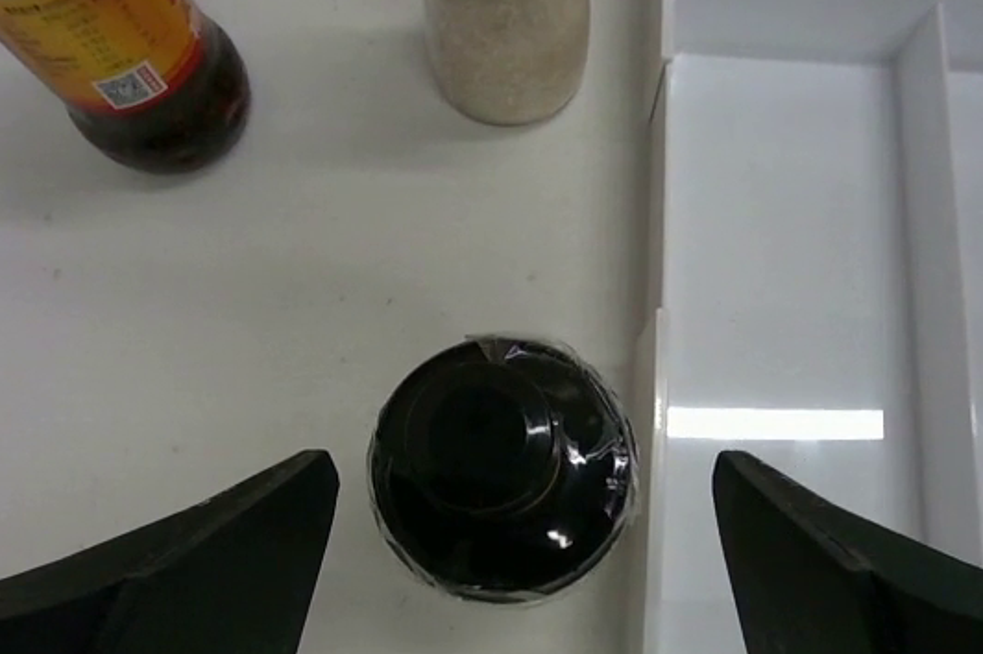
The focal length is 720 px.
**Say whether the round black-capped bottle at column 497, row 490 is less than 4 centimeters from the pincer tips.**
yes

